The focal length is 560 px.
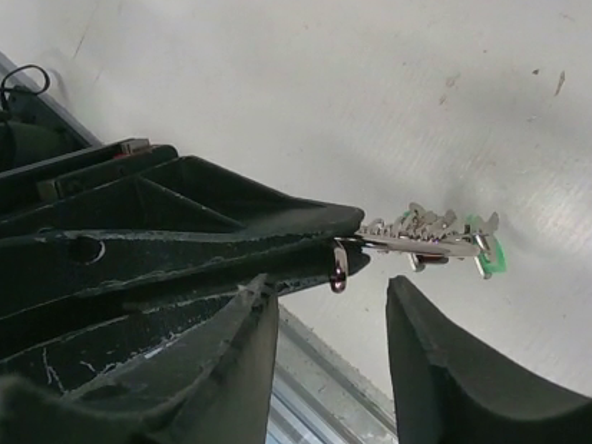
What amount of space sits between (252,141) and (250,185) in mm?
250

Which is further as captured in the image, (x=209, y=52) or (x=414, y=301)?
(x=209, y=52)

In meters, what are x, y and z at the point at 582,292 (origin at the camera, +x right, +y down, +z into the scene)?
(0.170, 0.042, 0.317)

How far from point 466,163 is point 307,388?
201mm

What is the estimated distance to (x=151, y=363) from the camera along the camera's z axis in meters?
0.089

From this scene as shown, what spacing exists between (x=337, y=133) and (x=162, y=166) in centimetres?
22.0

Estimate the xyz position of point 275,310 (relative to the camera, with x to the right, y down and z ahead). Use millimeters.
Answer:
(-5, 23, 144)

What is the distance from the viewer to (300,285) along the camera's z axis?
17.0 centimetres

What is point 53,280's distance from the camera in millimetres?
156

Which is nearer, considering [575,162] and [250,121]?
[575,162]

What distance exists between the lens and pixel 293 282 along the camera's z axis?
17.0 cm

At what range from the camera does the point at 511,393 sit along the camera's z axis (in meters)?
0.071

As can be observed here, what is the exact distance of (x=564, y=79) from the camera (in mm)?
324

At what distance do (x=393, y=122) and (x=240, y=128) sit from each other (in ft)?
0.428

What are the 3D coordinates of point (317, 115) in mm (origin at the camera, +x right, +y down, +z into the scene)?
(16, -79, 413)

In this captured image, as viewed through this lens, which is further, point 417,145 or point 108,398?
point 417,145

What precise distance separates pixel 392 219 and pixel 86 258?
0.255m

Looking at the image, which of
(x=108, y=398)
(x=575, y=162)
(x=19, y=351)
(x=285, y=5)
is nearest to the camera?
(x=108, y=398)

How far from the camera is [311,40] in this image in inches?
16.38

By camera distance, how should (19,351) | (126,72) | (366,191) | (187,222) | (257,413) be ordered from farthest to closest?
(126,72)
(366,191)
(187,222)
(19,351)
(257,413)

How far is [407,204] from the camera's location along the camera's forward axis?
0.375 metres

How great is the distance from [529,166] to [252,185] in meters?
0.211

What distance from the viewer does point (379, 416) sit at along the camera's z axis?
38.6 centimetres
